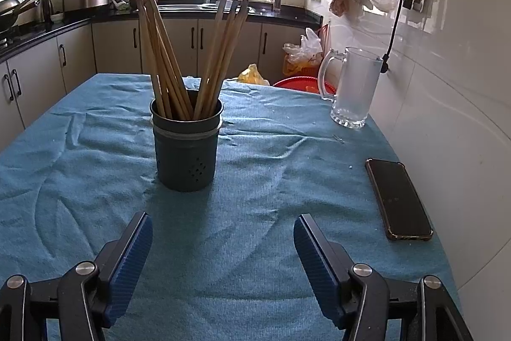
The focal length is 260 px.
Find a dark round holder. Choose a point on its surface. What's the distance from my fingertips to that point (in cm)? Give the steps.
Where the fingertips would meet: at (224, 220), depth ≈ 12.9 cm
Dark round holder: at (185, 147), depth ≈ 27.4 cm
Ahead = object depth − fingertip depth = 27.4 − 12.9 = 14.5 cm
Right of the fingertips ≈ -4.0 cm
Down from the fingertips ≈ -3.8 cm
Distance = √(ahead² + right² + down²) = √(14.5² + (-4.0)² + (-3.8)²) = 15.5 cm
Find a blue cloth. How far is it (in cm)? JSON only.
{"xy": [223, 323], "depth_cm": 18.7}
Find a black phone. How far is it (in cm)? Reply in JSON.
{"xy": [406, 219], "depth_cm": 27.5}
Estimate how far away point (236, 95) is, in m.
0.56
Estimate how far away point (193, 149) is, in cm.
27.7
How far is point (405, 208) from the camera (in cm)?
29.0
